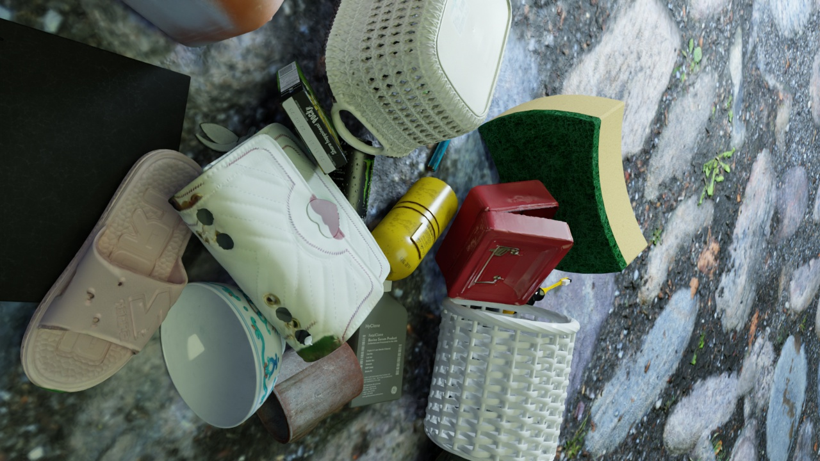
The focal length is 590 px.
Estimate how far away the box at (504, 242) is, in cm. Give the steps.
Edges: (441, 245), (573, 244)
True size ≈ 17.9 cm
Apparent size = √((573 − 441)² + (245 − 244)²) = 132 px
Depth = focal length × true size ÷ apparent size = 590 × 17.9 ÷ 132 = 80.0 cm
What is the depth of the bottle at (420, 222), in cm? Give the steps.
Edges: (457, 198), (386, 280)
True size ≈ 13.4 cm
Apparent size = √((457 − 386)² + (280 − 198)²) = 108 px
Depth = focal length × true size ÷ apparent size = 590 × 13.4 ÷ 108 = 73.2 cm
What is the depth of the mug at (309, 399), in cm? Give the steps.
Edges: (260, 420), (353, 351)
True size ≈ 13.4 cm
Apparent size = √((353 − 260)² + (420 − 351)²) = 116 px
Depth = focal length × true size ÷ apparent size = 590 × 13.4 ÷ 116 = 68.2 cm
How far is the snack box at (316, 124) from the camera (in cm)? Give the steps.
Edges: (280, 68), (338, 168)
True size ≈ 11.9 cm
Apparent size = √((338 − 280)² + (168 − 68)²) = 116 px
Depth = focal length × true size ÷ apparent size = 590 × 11.9 ÷ 116 = 60.5 cm
